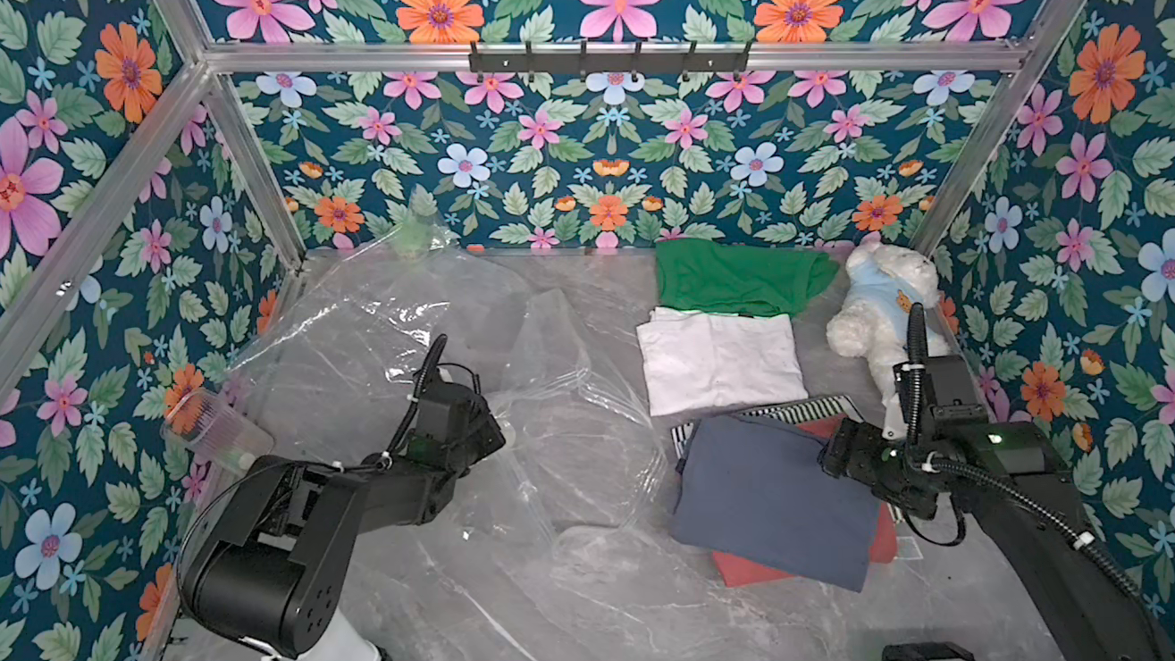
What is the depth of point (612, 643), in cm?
80.8
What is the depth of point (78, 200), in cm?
74.0
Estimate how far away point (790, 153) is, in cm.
110.3
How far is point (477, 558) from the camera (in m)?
0.876
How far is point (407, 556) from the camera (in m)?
0.879
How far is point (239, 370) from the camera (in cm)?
107.6
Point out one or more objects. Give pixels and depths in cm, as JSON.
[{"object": "green t-shirt", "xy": [707, 275], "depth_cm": 117.6}]
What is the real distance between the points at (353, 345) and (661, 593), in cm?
59.1
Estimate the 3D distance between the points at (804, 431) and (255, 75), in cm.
94.8
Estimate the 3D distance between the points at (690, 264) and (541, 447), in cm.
44.6
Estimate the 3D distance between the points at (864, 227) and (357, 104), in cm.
92.5
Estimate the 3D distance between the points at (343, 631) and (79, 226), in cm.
52.6
